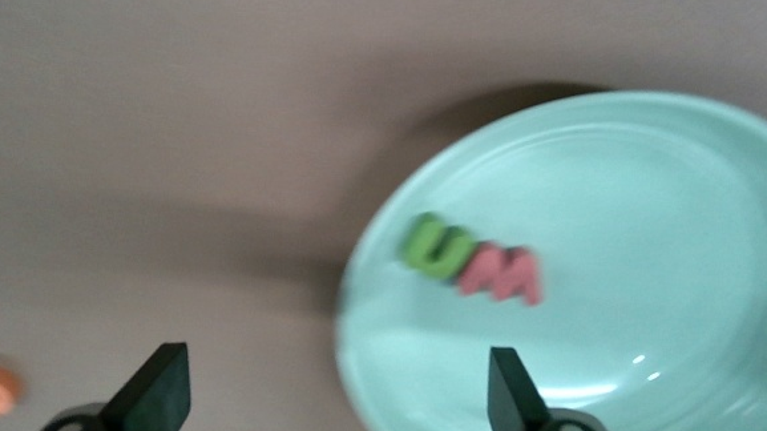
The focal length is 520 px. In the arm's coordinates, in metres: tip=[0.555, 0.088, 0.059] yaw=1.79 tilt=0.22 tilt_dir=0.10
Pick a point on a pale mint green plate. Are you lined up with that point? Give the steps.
Pale mint green plate: pixel (653, 201)
Spot straight below the gripper: (350, 291)
Offset right in the picture ≈ 0.120 m
Offset up in the picture ≈ 0.031 m
Picture right, in the arm's axes = (cos(yaw), sin(yaw)) = (cos(1.79), sin(1.79)) = (-0.217, 0.976)
Picture up, in the arm's axes = (-sin(yaw), cos(yaw)) = (-0.976, -0.217)
Move = offset right × picture right + offset up × picture up = 0.120 × (-0.217, 0.976) + 0.031 × (-0.976, -0.217) = (-0.056, 0.110) m
New position = tip + move = (0.555, 0.088) + (-0.056, 0.110) = (0.499, 0.198) m
Distance to move = √((-0.056)² + 0.110²) = 0.123 m
Lined up (within 0.02 m)? 0.123 ≥ 0.02, so no
